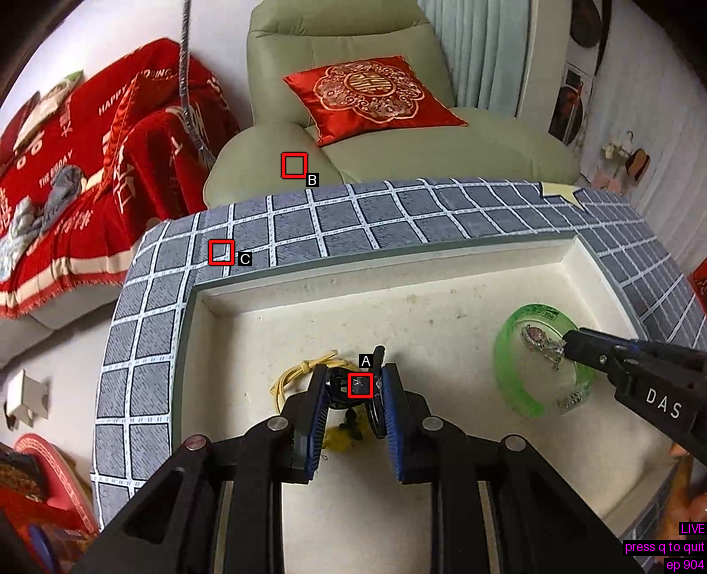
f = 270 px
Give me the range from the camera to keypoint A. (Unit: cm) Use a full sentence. The distance between the lens and keypoint A is 11.4 cm.
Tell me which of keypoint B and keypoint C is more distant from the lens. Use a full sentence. Between keypoint B and keypoint C, the more distant from the lens is keypoint B.
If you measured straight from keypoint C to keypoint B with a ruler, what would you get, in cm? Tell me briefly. Straight-line distance, keypoint C to keypoint B: 30.4 cm.
